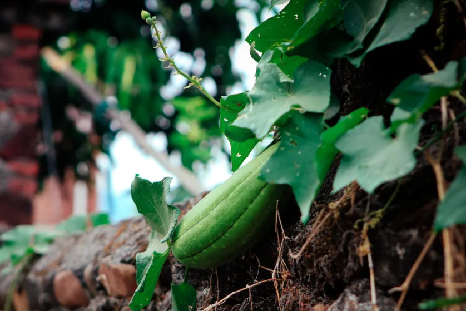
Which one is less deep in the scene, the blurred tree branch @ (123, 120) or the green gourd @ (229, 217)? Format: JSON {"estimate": "green gourd"}
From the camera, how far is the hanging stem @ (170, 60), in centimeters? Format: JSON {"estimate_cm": 68.4}
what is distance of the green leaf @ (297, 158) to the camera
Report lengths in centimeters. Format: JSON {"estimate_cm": 61.3}
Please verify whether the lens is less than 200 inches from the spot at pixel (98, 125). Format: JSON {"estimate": true}
